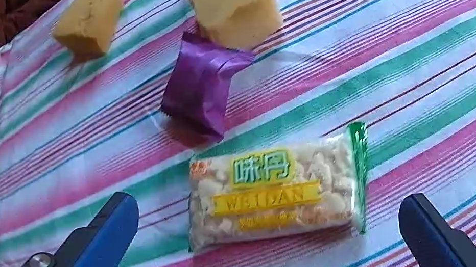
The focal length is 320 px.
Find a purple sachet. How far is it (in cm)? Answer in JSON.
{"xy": [197, 89], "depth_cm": 19.3}
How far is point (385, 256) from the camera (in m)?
0.15
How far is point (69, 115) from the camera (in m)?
0.26
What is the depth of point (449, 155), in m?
0.16
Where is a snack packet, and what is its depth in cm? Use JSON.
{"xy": [293, 188], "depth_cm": 16.1}
